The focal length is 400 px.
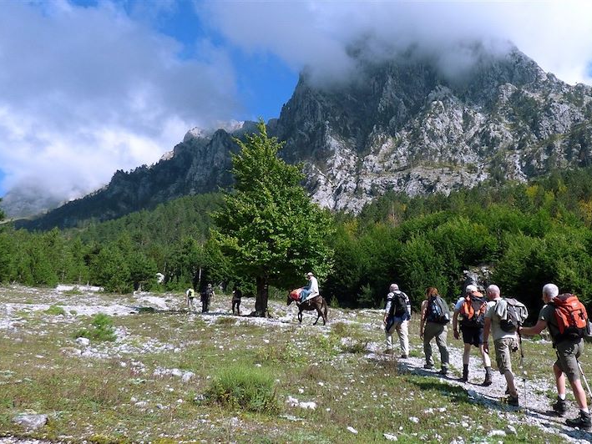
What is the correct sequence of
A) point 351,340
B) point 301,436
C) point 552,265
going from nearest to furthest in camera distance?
point 301,436 < point 351,340 < point 552,265

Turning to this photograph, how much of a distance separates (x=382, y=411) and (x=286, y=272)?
18.2m

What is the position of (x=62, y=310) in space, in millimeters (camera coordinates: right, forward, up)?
(-14616, 25622, -5569)

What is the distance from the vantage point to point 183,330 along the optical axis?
21.3 metres

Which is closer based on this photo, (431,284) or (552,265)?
(552,265)

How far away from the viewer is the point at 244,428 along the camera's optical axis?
649 cm

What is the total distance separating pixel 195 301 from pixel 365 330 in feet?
107

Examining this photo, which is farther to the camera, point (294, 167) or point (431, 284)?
point (431, 284)

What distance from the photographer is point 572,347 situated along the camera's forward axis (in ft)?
28.5

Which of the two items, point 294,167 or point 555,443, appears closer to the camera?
point 555,443

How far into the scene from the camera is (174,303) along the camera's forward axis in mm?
46628

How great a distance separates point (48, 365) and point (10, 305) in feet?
72.1

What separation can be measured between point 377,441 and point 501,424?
129 inches

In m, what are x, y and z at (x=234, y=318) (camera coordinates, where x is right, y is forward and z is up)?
(-3.62, 23.86, -5.67)

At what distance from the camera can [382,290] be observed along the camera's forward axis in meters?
78.4

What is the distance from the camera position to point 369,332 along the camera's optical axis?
21160mm

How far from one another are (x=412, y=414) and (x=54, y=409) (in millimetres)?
6740

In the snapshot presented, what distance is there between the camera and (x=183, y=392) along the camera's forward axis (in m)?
8.48

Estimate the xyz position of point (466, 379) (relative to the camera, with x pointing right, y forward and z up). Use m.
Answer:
(4.95, 11.66, -4.57)

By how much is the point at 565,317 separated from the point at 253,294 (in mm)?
68742

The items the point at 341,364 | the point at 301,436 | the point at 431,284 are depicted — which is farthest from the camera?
the point at 431,284

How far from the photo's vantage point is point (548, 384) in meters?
11.8

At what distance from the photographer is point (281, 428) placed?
6.76m
